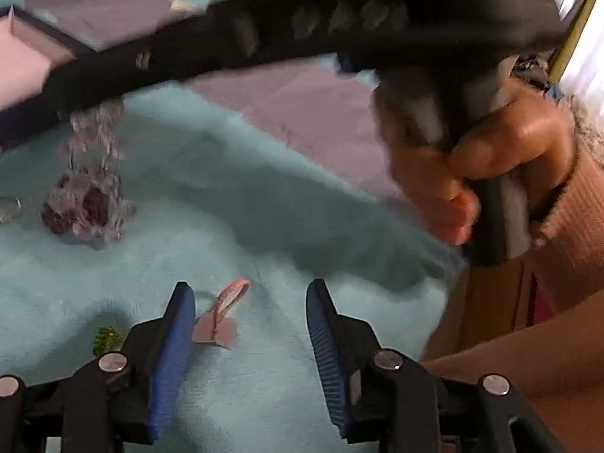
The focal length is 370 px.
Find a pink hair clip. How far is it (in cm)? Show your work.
Position in the image: (218, 320)
Opposite edges: (211, 345), (229, 283)
Span in the image = sqrt((229 - 211)^2 + (345 - 283)^2) = 65 px
Actual span: about 2.7 cm
Depth = focal length * actual span / span in the image = 370 * 2.7 / 65 = 15.4 cm
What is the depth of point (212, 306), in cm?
16.0
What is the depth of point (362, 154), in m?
0.273
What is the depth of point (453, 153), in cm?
12.3
